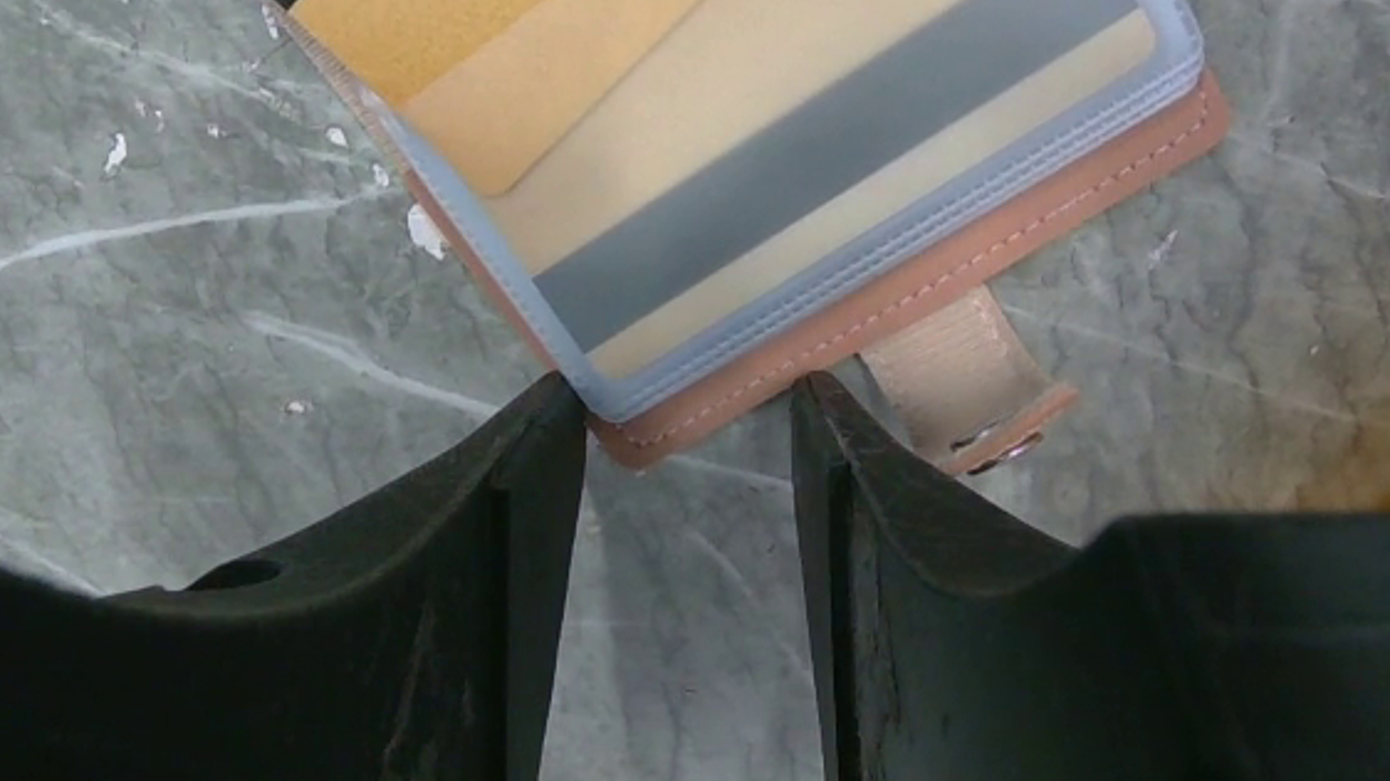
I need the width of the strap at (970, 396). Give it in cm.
2.2
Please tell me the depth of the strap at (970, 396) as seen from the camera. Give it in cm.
15.2
